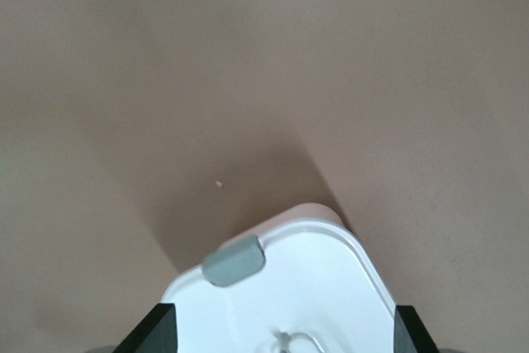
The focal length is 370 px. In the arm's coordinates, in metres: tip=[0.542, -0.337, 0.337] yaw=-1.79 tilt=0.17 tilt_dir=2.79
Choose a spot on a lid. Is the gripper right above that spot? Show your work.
Lid: pixel (289, 331)
Where the gripper would land: (306, 165)
Error right in the image: about -0.016 m
Error up in the image: about -0.146 m
Image right, in the arm's axes = (cos(yaw), sin(yaw)) = (cos(-1.79), sin(-1.79)) = (-0.217, -0.976)
Image up, in the arm's axes = (-sin(yaw), cos(yaw)) = (0.976, -0.217)
Move = error right * image right + error up * image up = -0.016 * (-0.217, -0.976) + (-0.146) * (0.976, -0.217) = (-0.139, 0.047) m
Target = tip + move = (0.542, -0.337) + (-0.139, 0.047) = (0.403, -0.290) m
Distance to move = sqrt((-0.139)^2 + 0.047^2) = 0.147 m
Lined up (within 0.02 m)? 0.147 >= 0.02, so no
